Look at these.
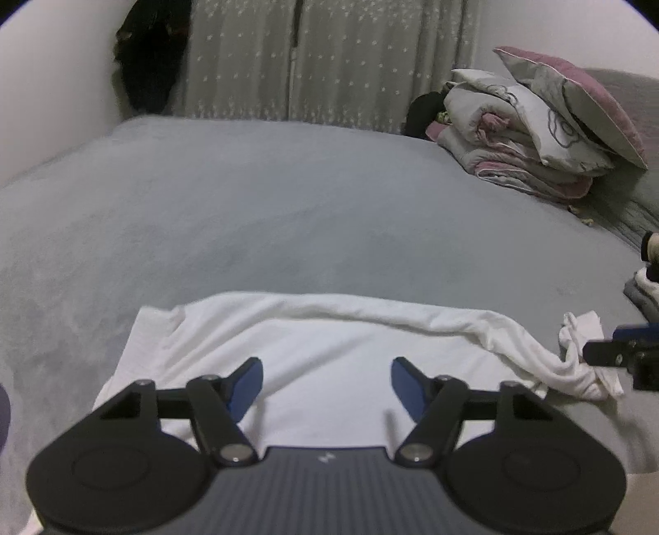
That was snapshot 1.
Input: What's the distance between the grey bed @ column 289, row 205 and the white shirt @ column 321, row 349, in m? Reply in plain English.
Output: From the grey bed @ column 289, row 205 to the white shirt @ column 321, row 349 it is 0.261 metres.
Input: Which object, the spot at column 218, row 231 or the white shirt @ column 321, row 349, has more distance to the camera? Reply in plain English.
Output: Between the white shirt @ column 321, row 349 and the spot at column 218, row 231, the one that lies farther from the camera is the spot at column 218, row 231.
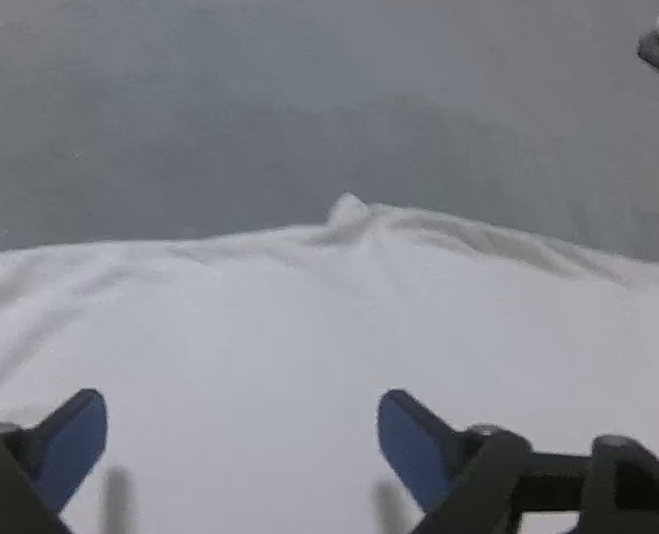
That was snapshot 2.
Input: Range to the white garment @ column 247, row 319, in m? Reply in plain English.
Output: The depth of the white garment @ column 247, row 319 is 0.219 metres.
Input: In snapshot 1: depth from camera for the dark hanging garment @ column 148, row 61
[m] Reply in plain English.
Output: Measured from the camera, the dark hanging garment @ column 148, row 61 is 1.381 metres away.
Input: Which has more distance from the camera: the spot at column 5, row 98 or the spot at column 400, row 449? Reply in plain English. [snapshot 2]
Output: Between the spot at column 400, row 449 and the spot at column 5, row 98, the object deeper in the scene is the spot at column 5, row 98.
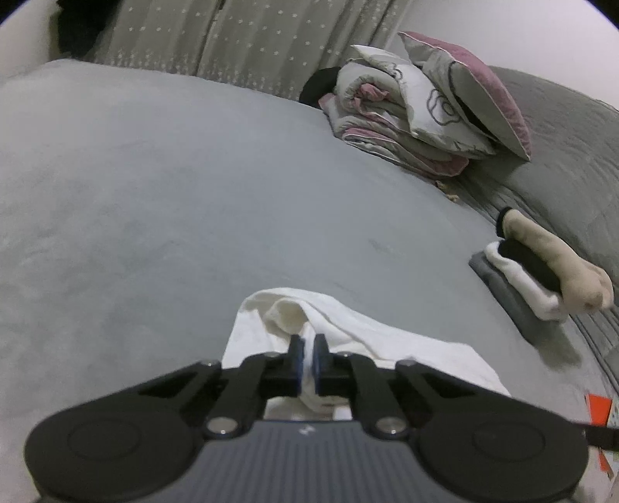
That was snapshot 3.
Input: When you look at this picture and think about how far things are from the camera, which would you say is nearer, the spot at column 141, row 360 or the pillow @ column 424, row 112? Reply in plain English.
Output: The nearer to the camera, of the spot at column 141, row 360 and the pillow @ column 424, row 112, is the spot at column 141, row 360.
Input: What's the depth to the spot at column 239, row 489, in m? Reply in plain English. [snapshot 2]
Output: The spot at column 239, row 489 is at a depth of 0.172 metres.
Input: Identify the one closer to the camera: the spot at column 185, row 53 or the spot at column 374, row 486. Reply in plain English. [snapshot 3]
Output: Looking at the spot at column 185, row 53 and the spot at column 374, row 486, the camera sits closer to the spot at column 374, row 486.
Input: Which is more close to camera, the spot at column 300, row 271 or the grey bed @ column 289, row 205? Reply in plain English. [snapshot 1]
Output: When the spot at column 300, row 271 and the grey bed @ column 289, row 205 are compared by distance to the camera, the closer is the spot at column 300, row 271.
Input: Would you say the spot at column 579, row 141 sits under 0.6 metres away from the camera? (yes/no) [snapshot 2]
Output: Yes.
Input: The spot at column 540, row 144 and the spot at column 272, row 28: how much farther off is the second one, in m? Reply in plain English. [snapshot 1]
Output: With the spot at column 540, row 144 set to zero depth, the spot at column 272, row 28 sits at 0.930 metres.
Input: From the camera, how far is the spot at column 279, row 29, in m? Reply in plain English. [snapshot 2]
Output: The spot at column 279, row 29 appears at a camera distance of 0.433 metres.
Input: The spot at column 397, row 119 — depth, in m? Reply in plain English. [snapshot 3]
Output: The spot at column 397, row 119 sits 0.792 metres from the camera.
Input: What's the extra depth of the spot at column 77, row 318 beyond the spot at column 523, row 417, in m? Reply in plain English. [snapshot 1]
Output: From the camera, the spot at column 77, row 318 is more distant than the spot at column 523, row 417 by 0.123 metres.
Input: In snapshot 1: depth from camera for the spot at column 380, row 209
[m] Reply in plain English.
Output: Measured from the camera, the spot at column 380, row 209 is 0.441 metres away.
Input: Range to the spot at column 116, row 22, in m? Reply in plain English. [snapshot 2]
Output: The spot at column 116, row 22 lies at roughly 0.409 metres from the camera.
